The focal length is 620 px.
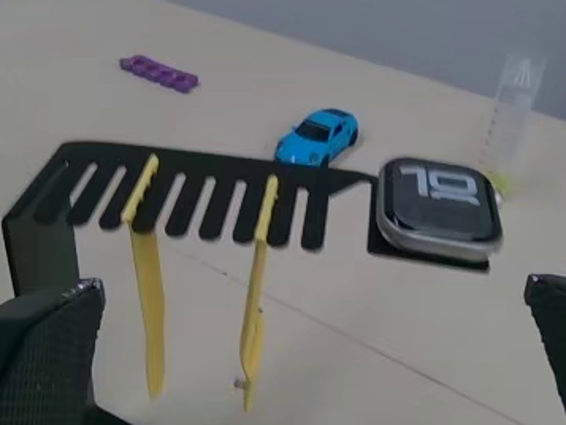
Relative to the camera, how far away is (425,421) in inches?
13.85

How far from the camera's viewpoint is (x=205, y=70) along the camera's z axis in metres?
0.71

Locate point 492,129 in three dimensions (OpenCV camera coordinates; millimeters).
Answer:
(169, -66, 520)

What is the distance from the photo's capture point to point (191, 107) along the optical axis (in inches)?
25.14

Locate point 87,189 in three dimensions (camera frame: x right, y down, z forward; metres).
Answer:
(-0.063, -0.007, 0.200)

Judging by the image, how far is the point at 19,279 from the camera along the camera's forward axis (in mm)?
200

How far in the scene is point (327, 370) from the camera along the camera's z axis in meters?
0.38

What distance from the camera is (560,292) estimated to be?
97 millimetres

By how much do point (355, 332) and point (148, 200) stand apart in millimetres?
240

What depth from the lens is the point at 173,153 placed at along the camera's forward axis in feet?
0.71

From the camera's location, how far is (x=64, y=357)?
3.34 inches

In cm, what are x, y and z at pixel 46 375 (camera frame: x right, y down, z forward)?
(-3.0, 2.1, 7.7)

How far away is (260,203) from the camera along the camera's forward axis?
19.2 centimetres
